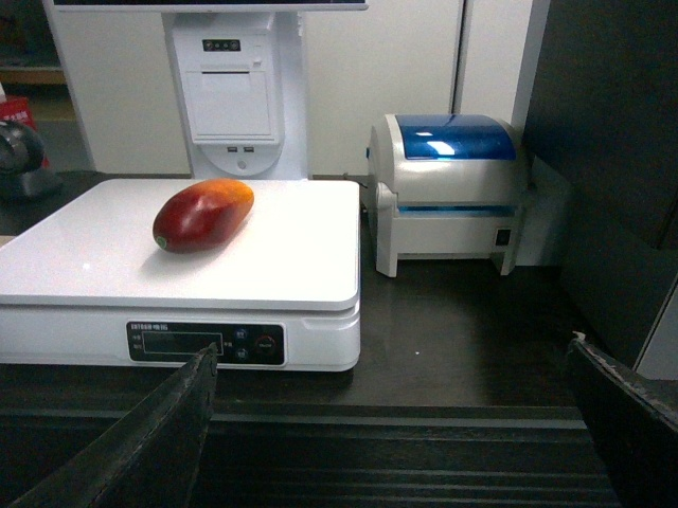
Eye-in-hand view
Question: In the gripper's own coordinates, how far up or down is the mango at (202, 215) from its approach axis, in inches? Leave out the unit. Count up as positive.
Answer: -3.3

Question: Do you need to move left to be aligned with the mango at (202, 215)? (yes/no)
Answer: yes

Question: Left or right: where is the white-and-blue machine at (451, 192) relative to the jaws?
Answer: right

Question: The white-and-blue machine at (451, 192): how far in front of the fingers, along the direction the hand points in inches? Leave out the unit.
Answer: 15.0

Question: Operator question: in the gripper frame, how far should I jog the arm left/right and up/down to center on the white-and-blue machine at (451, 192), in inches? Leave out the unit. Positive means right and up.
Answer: [4.0, -4.0]

